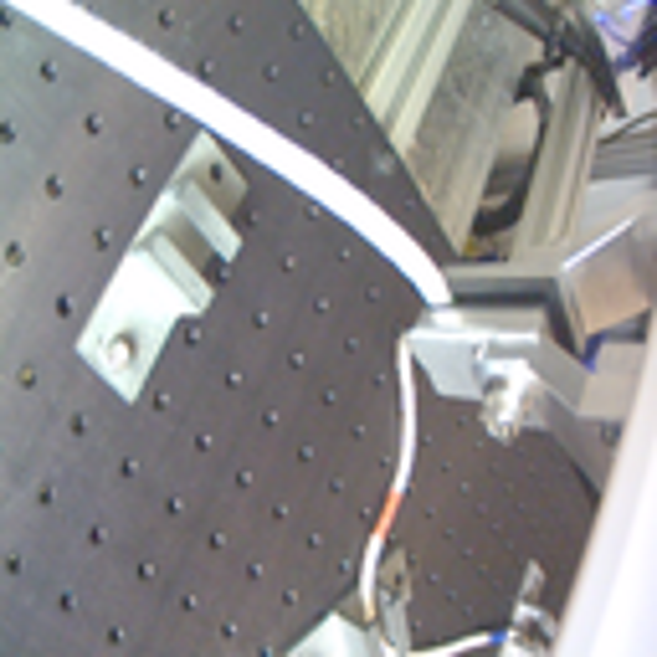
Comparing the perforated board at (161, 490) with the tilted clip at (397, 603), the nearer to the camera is the perforated board.
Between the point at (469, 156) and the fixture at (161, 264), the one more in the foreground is the fixture at (161, 264).
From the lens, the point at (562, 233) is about 463 mm away.
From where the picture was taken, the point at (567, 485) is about 441 mm away.
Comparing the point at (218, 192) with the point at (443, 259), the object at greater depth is the point at (443, 259).
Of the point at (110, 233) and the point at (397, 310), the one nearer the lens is the point at (110, 233).
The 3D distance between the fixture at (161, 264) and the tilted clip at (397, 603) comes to 180 mm.
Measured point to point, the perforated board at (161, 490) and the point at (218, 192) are 99 mm apart.
